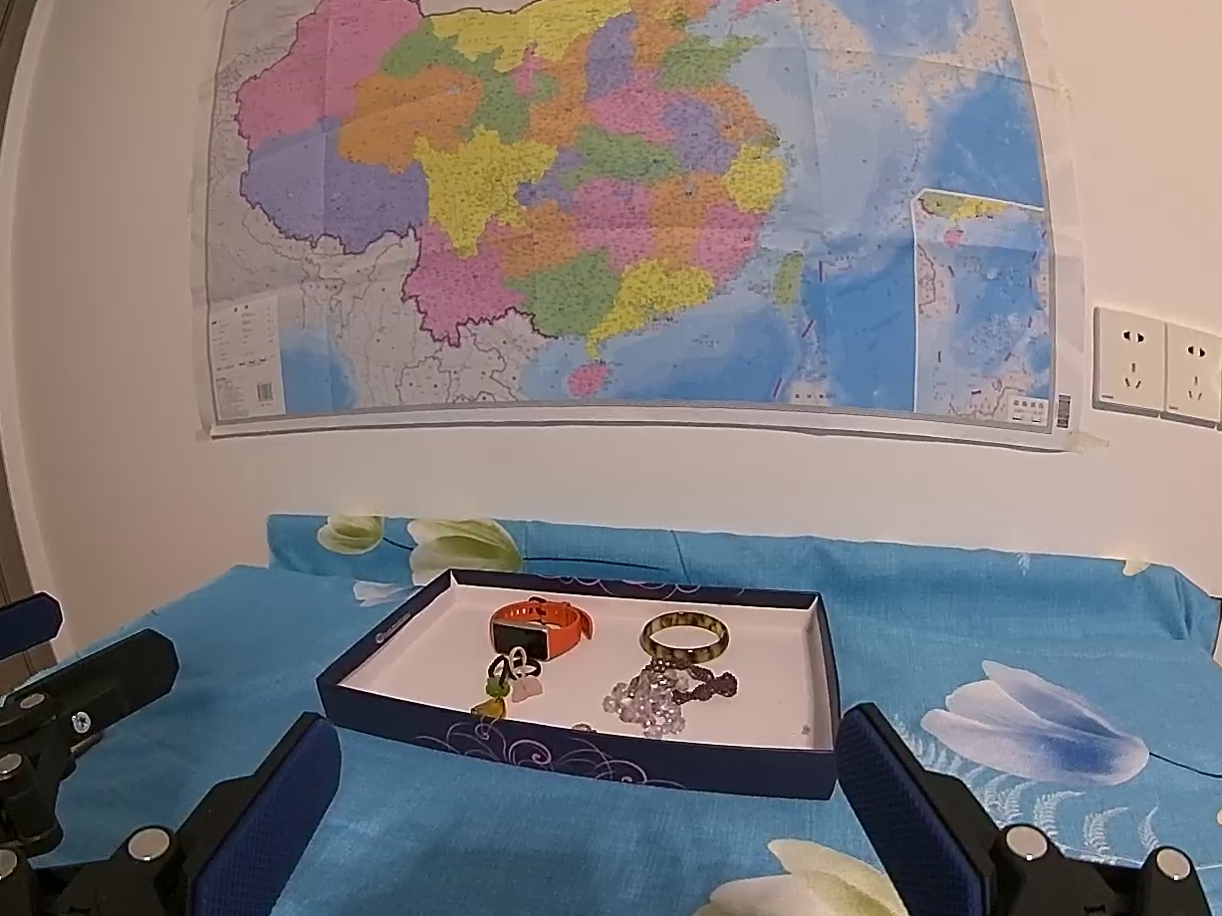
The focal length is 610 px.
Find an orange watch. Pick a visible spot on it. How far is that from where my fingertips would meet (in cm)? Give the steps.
Where the fingertips would meet: pixel (589, 714), depth ≈ 12.9 cm
Orange watch: pixel (511, 628), depth ≈ 41.0 cm
Forward = object depth − fingertip depth = 41.0 − 12.9 = 28.1 cm
Right of the fingertips ≈ -5.0 cm
Down from the fingertips ≈ 1.9 cm
Distance = √(forward² + right² + down²) = √(28.1² + (-5.0)² + 1.9²) = 28.6 cm
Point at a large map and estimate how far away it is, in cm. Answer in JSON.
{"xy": [606, 138], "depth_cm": 43.2}
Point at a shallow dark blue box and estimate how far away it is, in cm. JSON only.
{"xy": [788, 713], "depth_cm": 33.8}
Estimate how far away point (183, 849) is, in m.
0.063
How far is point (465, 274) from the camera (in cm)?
51.1
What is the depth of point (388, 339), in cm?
55.4
